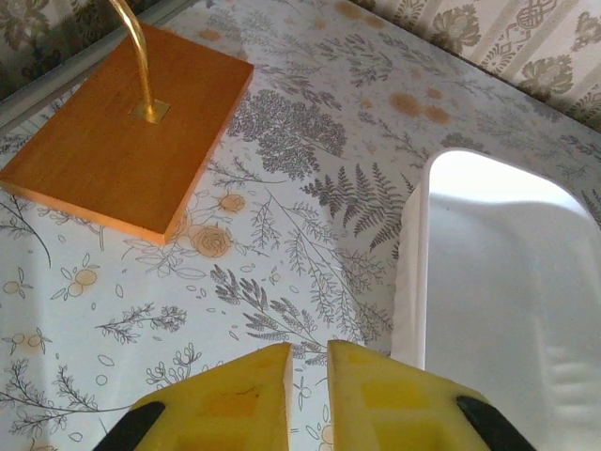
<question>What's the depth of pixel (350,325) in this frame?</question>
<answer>277 mm.</answer>
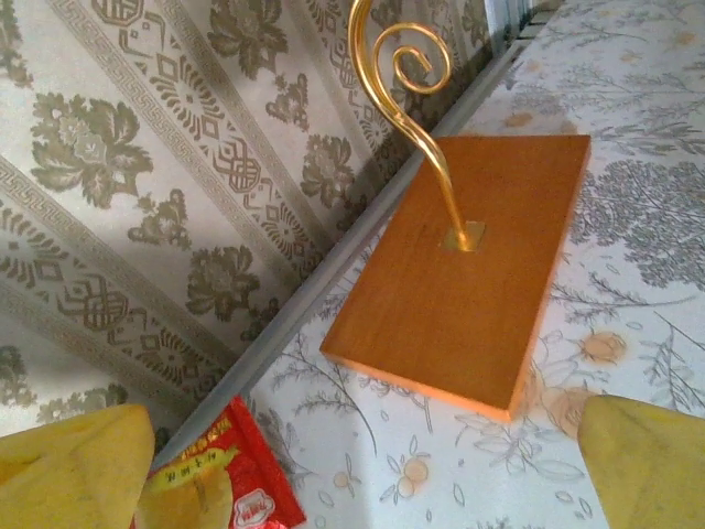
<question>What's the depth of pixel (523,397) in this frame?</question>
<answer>225 mm.</answer>
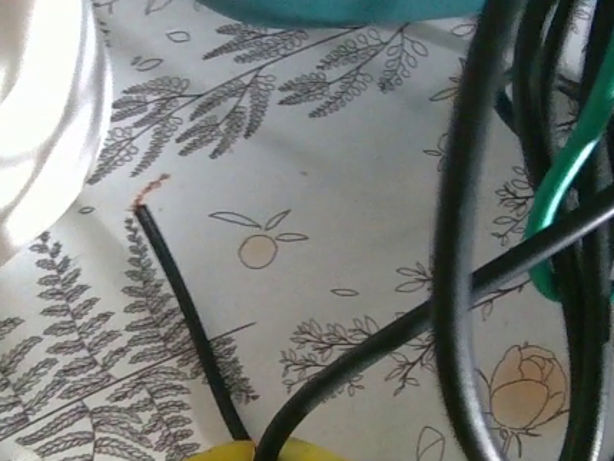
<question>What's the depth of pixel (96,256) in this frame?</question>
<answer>122 mm.</answer>
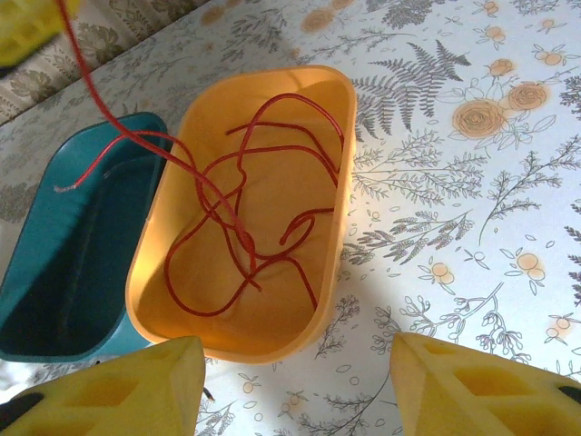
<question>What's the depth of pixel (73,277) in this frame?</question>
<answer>389 mm.</answer>
